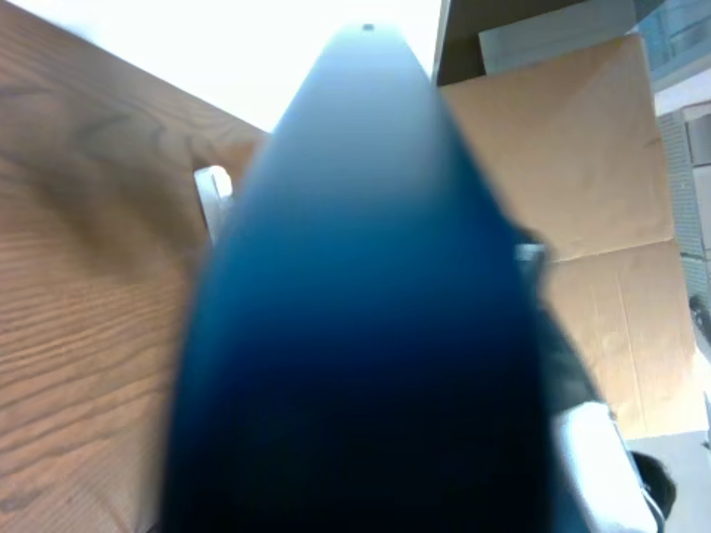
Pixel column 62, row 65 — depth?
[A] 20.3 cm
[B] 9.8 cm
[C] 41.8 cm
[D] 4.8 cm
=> [C]
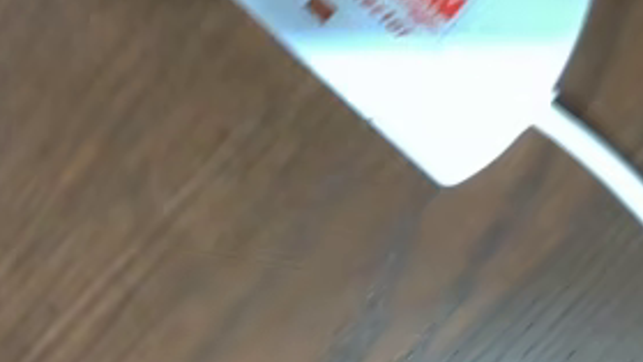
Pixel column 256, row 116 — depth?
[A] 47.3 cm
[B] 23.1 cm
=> [B]
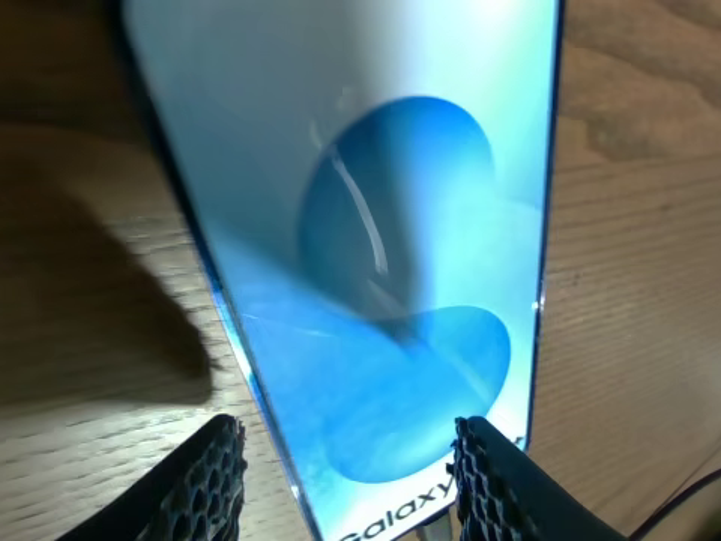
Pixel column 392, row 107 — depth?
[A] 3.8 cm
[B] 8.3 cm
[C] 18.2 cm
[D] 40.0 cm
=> [B]
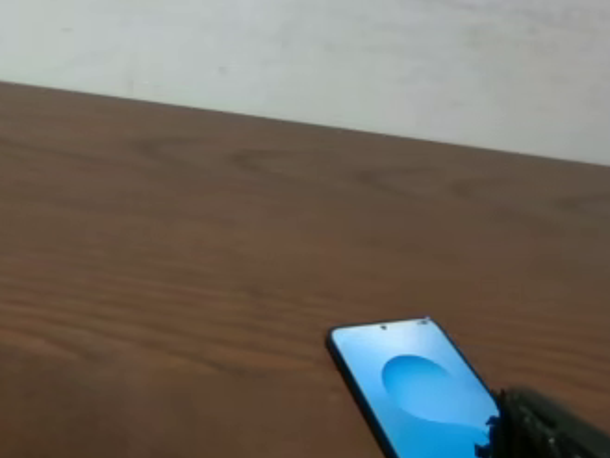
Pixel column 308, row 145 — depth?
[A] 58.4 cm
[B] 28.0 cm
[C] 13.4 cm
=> [A]
